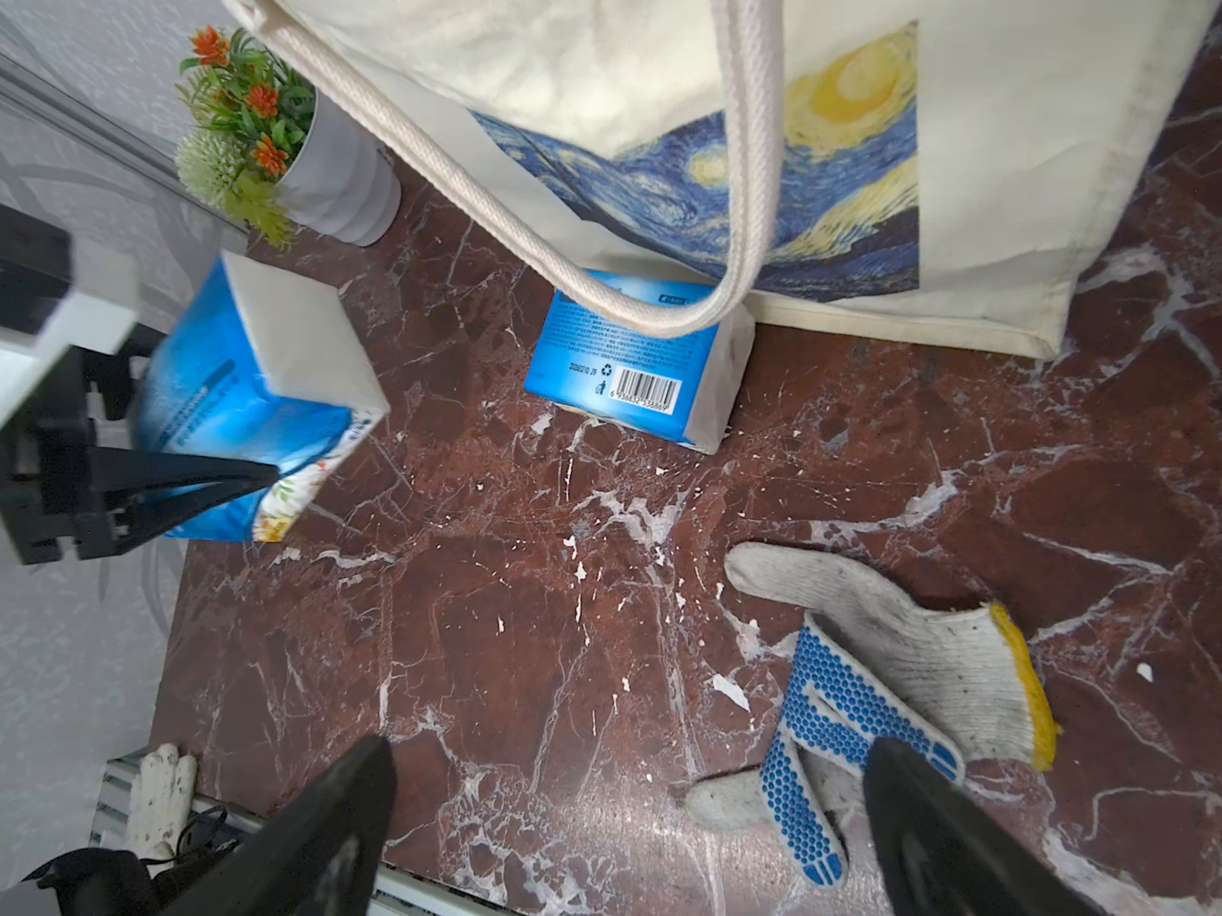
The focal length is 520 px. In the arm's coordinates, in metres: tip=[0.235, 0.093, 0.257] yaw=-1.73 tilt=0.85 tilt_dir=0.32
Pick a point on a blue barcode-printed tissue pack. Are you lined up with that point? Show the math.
Blue barcode-printed tissue pack: pixel (261, 385)
Spot straight below the gripper: (814, 661)
Error right in the picture ≈ -0.204 m
Error up in the picture ≈ 0.116 m
Picture right, in the arm's axes = (cos(yaw), sin(yaw)) = (cos(-1.73), sin(-1.73)) = (-0.159, -0.987)
Picture up, in the arm's axes = (-sin(yaw), cos(yaw)) = (0.987, -0.159)
Move = error right × picture right + error up × picture up = -0.204 × (-0.159, -0.987) + 0.116 × (0.987, -0.159) = (0.147, 0.183) m
New position = tip + move = (0.235, 0.093) + (0.147, 0.183) = (0.382, 0.276) m
Distance to move = √(0.147² + 0.183²) = 0.235 m
Lined up (within 0.02 m)? 0.235 ≥ 0.02, so no
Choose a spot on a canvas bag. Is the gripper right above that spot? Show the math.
Canvas bag: pixel (884, 161)
Spot straight below the gripper: (814, 661)
Error right in the picture ≈ 0.060 m
Error up in the picture ≈ 0.172 m
Picture right, in the arm's axes = (cos(yaw), sin(yaw)) = (cos(-1.73), sin(-1.73)) = (-0.159, -0.987)
Picture up, in the arm's axes = (-sin(yaw), cos(yaw)) = (0.987, -0.159)
Move = error right × picture right + error up × picture up = 0.060 × (-0.159, -0.987) + 0.172 × (0.987, -0.159) = (0.160, -0.087) m
New position = tip + move = (0.235, 0.093) + (0.160, -0.087) = (0.395, 0.006) m
Distance to move = √(0.160² + (-0.087)²) = 0.182 m
Lined up (within 0.02 m)? 0.182 ≥ 0.02, so no
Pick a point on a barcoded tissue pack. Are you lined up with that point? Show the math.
Barcoded tissue pack: pixel (654, 385)
Spot straight below the gripper: (814, 661)
Error right in the picture ≈ -0.072 m
Error up in the picture ≈ 0.148 m
Picture right, in the arm's axes = (cos(yaw), sin(yaw)) = (cos(-1.73), sin(-1.73)) = (-0.159, -0.987)
Picture up, in the arm's axes = (-sin(yaw), cos(yaw)) = (0.987, -0.159)
Move = error right × picture right + error up × picture up = -0.072 × (-0.159, -0.987) + 0.148 × (0.987, -0.159) = (0.158, 0.048) m
New position = tip + move = (0.235, 0.093) + (0.158, 0.048) = (0.393, 0.141) m
Distance to move = √(0.158² + 0.048²) = 0.165 m
Lined up (within 0.02 m)? 0.165 ≥ 0.02, so no
